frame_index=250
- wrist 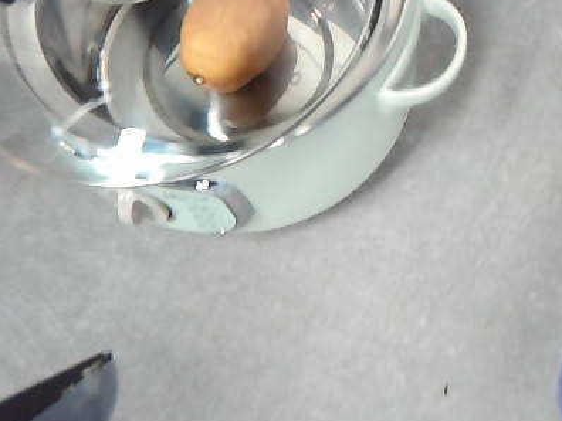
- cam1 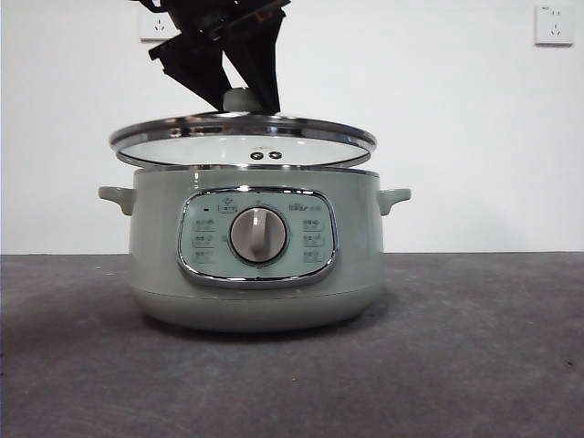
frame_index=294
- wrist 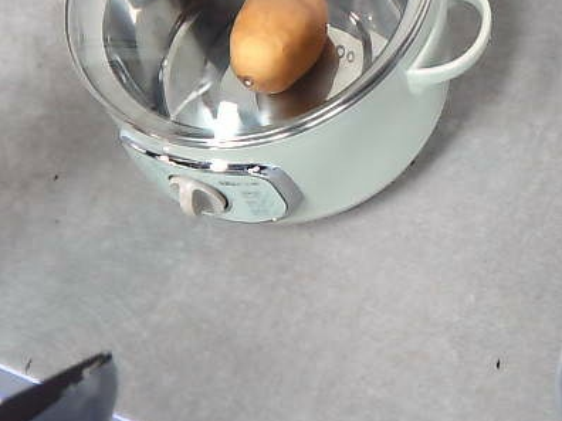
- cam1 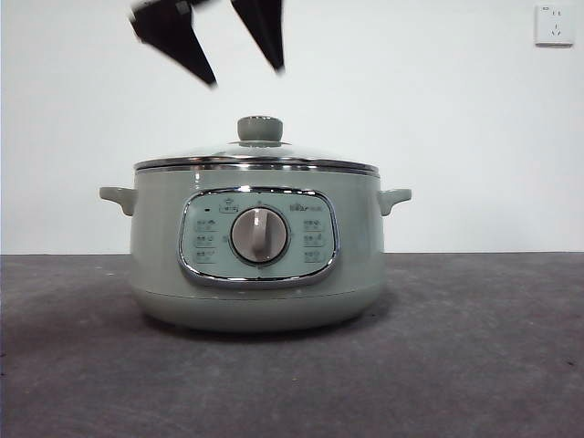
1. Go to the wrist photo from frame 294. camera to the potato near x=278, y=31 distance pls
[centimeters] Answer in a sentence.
Judging by eye, the potato near x=278, y=31 is 43 cm from the camera.
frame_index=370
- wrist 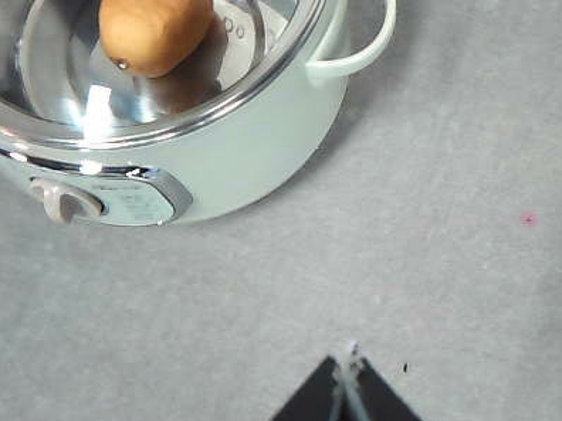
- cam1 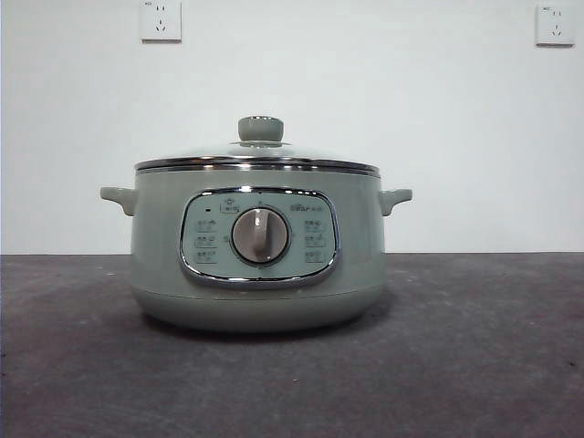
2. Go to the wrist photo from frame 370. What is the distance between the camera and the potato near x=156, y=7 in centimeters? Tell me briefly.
The depth of the potato near x=156, y=7 is 39 cm.
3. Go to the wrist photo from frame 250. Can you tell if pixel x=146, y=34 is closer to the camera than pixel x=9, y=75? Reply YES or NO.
NO
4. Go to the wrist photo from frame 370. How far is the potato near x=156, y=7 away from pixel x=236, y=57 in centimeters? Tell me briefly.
The potato near x=156, y=7 and pixel x=236, y=57 are 8 cm apart.
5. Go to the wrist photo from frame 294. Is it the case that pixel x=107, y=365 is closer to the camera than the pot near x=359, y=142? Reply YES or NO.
YES
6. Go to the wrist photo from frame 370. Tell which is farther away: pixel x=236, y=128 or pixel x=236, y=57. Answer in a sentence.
Of pixel x=236, y=128 and pixel x=236, y=57, the one sitting further away is pixel x=236, y=57.
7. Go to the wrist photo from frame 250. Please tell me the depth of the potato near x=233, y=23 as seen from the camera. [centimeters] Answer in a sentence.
The potato near x=233, y=23 has a depth from the camera of 40 cm.
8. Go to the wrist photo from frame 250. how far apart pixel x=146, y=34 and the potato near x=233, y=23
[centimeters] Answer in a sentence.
The Euclidean distance from pixel x=146, y=34 to the potato near x=233, y=23 measures 11 cm.
